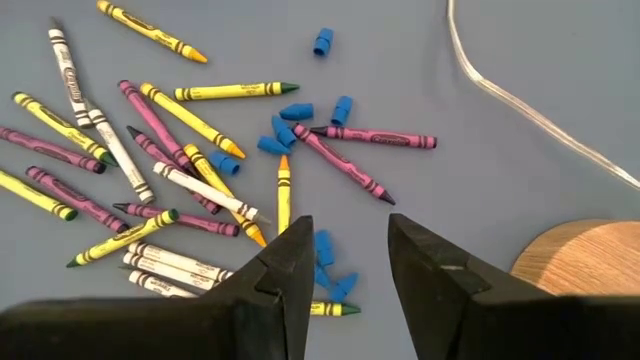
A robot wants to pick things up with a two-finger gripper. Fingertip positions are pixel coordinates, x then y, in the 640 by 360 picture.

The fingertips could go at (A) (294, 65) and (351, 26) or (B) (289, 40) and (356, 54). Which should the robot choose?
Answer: B

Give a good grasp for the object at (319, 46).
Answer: [[303, 37], [345, 48]]

